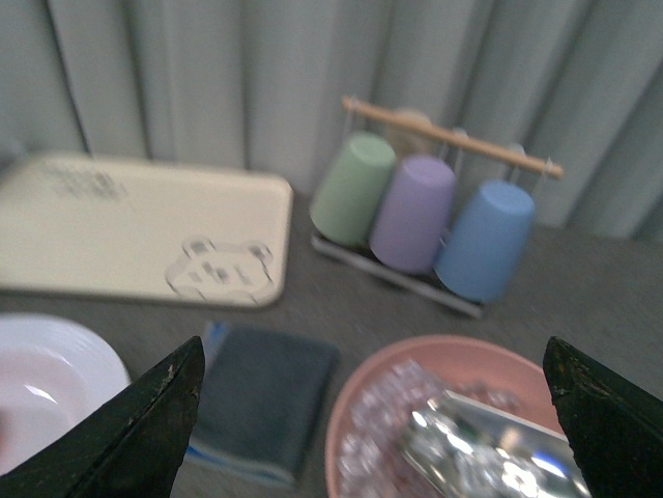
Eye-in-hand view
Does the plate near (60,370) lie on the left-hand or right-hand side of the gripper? left
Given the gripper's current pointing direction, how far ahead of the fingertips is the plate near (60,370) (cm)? 18.2
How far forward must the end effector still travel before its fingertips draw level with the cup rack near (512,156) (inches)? 14.3
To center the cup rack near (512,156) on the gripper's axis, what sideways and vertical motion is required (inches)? right: 7.4, down: 2.4
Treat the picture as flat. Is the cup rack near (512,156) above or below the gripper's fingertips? above
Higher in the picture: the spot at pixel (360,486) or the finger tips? the finger tips
